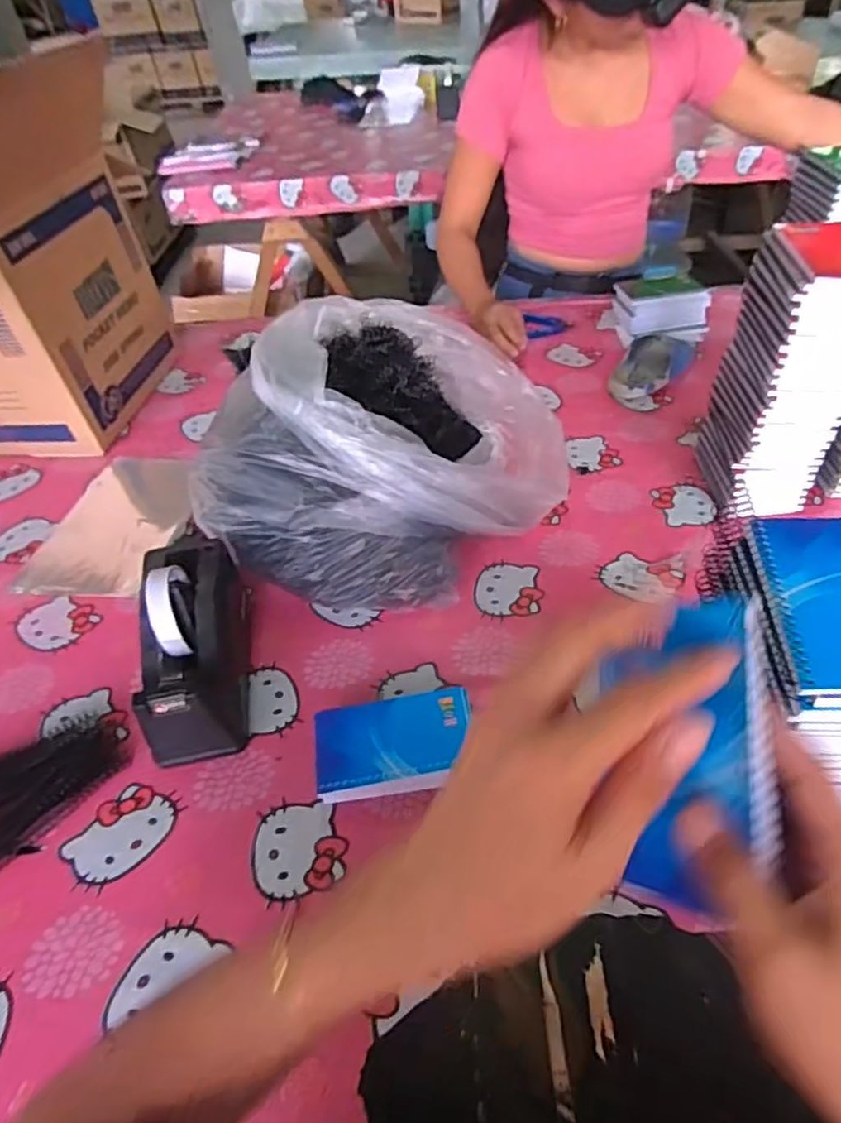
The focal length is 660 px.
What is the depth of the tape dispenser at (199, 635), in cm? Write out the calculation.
Endpoints: (193, 531), (188, 765)
Actual size ≈ 21.5 cm
Size in the image = √((193 - 188)² + (765 - 531)²) = 234 px
Distance from the camera = focal length · actual size / size in the image = 660 · 21.5 / 234 = 60.6 cm
